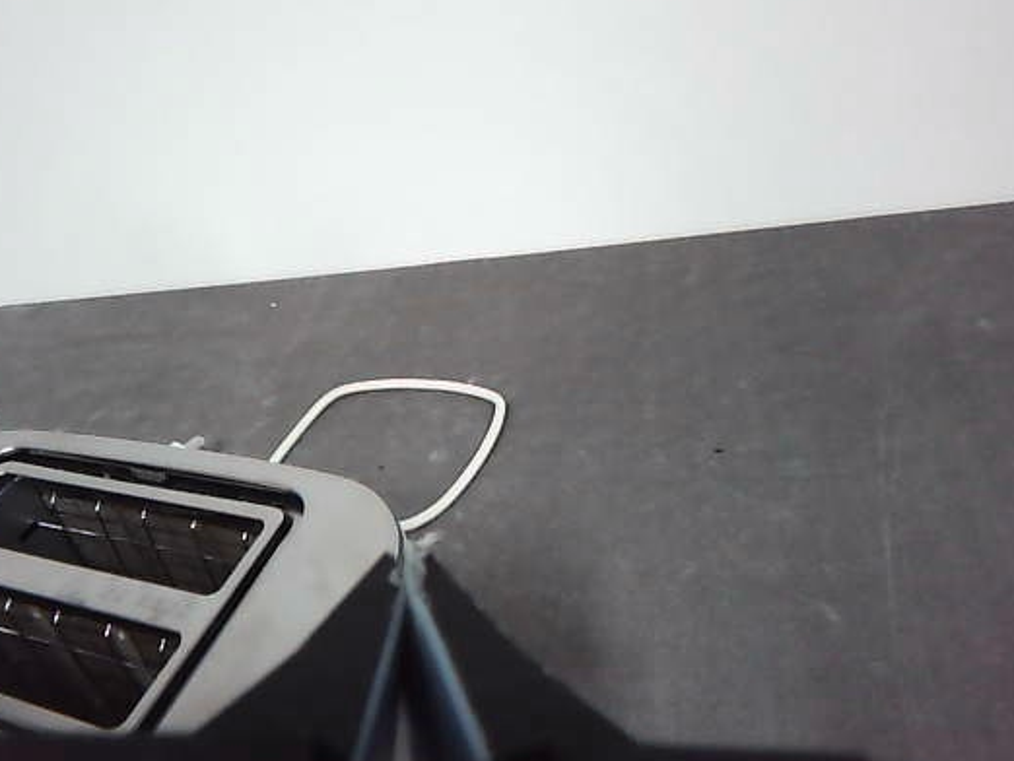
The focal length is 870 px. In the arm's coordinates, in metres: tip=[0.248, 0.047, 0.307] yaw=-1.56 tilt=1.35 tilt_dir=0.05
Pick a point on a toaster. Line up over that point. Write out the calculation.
Toaster: at (76, 581)
Where the gripper would land: below the image
Gap right in the image ≈ -0.144 m
Gap up in the image ≈ 0.127 m
Image right, in the arm's axes = (cos(yaw), sin(yaw)) = (cos(-1.56), sin(-1.56)) = (0.011, -1.000)
Image up, in the arm's axes = (-sin(yaw), cos(yaw)) = (1.000, 0.011)
Move = gap right × image right + gap up × image up = -0.144 × (0.011, -1.000) + 0.127 × (1.000, 0.011) = (0.125, 0.145) m
New position = tip + move = (0.248, 0.047) + (0.125, 0.145) = (0.373, 0.192) m
Length of the move = √(0.125² + 0.145²) = 0.191 m
Lined up to begin with (within 0.02 m)? 0.191 ≥ 0.02, so no
